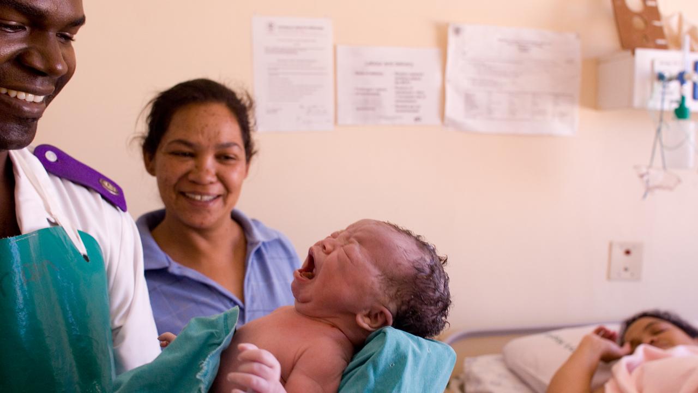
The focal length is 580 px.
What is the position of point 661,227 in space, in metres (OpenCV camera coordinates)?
(1.41, 0.14, 2.62)

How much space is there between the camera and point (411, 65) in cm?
232

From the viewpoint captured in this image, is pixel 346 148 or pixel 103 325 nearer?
pixel 103 325

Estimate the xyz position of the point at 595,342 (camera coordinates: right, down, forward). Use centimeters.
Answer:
(86, 51, 201)

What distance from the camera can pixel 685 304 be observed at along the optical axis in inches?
106

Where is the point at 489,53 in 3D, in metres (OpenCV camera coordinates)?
(0.58, -0.59, 2.39)

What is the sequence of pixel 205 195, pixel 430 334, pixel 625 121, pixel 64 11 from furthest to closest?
pixel 625 121
pixel 205 195
pixel 430 334
pixel 64 11

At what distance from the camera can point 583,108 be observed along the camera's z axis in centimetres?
252

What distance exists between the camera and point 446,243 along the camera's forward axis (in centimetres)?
242

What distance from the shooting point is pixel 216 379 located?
1.04m

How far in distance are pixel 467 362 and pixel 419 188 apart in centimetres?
71

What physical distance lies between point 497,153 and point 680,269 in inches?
41.8

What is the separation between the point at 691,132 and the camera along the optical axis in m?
2.41

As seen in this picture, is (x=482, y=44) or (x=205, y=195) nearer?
(x=205, y=195)

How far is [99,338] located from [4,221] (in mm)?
268

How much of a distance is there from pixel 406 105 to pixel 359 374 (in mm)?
1546

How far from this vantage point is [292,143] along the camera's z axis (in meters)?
2.24

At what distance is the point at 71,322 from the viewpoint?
1.01 m

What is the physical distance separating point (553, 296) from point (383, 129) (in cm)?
107

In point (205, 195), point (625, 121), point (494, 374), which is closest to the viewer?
point (205, 195)

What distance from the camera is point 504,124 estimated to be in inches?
95.7

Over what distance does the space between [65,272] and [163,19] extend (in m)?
1.33

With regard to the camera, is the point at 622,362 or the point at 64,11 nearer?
the point at 64,11
